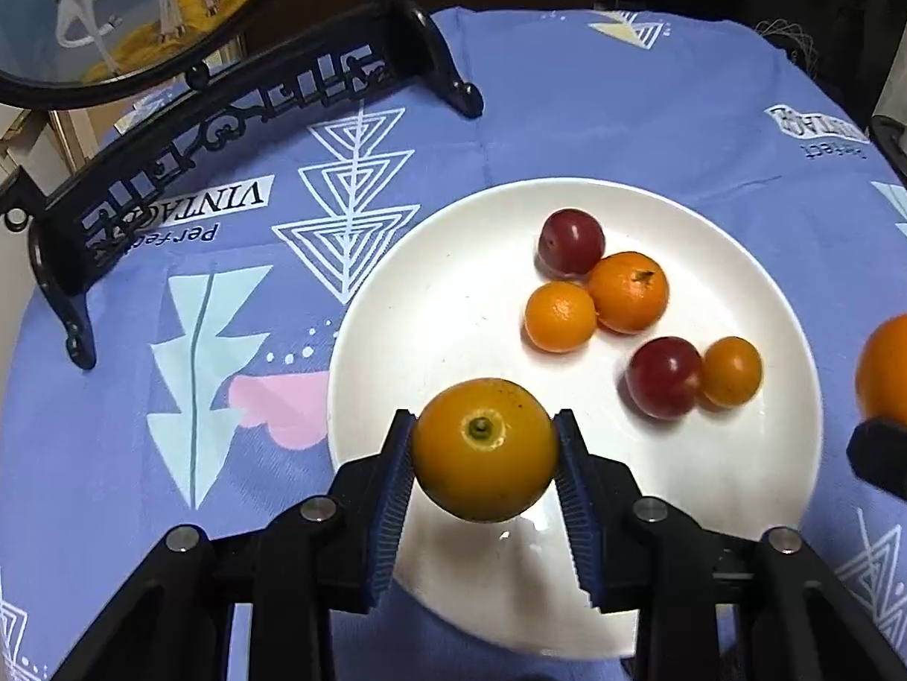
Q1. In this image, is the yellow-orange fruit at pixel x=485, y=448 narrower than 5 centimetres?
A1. yep

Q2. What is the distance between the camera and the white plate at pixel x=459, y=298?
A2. around 25.5 centimetres

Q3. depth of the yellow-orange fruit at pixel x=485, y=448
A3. around 9.4 centimetres

